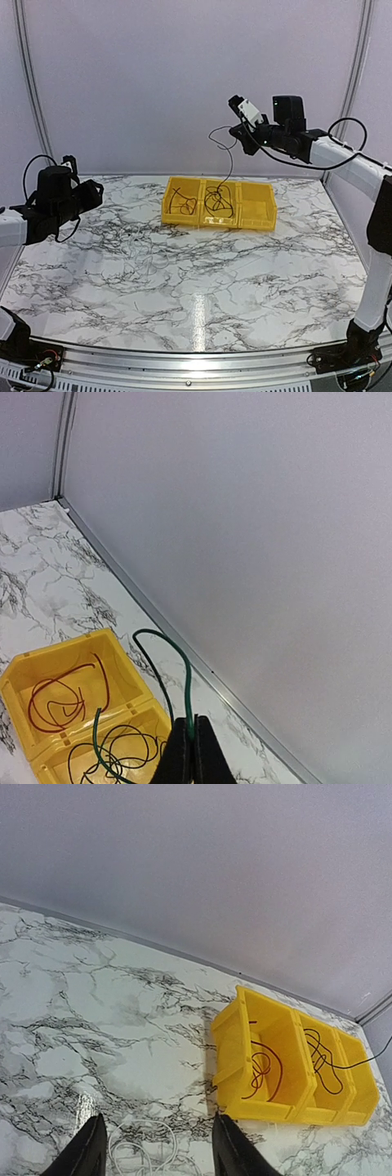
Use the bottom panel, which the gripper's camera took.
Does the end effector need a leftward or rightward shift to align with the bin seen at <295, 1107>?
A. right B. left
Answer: A. right
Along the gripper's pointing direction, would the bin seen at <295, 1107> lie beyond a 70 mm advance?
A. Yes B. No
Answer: A. Yes
